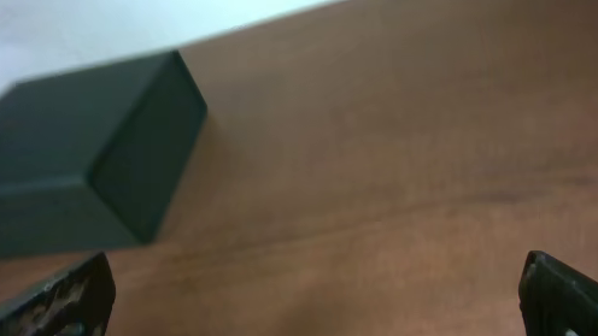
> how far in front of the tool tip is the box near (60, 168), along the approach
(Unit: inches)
6.7
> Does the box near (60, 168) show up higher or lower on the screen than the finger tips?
higher
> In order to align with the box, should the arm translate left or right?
left
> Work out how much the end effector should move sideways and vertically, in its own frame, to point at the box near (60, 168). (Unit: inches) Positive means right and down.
(-7.4, 2.8)
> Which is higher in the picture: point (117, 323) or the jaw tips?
the jaw tips
